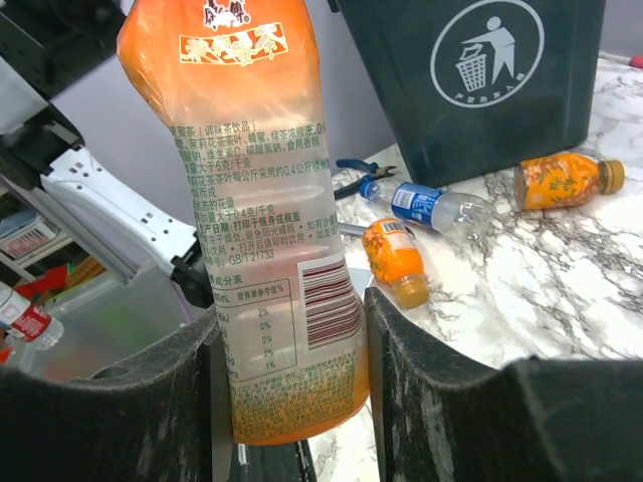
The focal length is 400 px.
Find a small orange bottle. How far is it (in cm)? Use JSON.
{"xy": [396, 261], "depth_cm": 49.2}
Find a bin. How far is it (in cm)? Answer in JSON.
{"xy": [483, 82], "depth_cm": 49.7}
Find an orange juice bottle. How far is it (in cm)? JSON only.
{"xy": [226, 69], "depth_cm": 9.7}
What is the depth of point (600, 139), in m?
0.57
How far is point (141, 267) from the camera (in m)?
0.84
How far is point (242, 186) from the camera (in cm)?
9.9
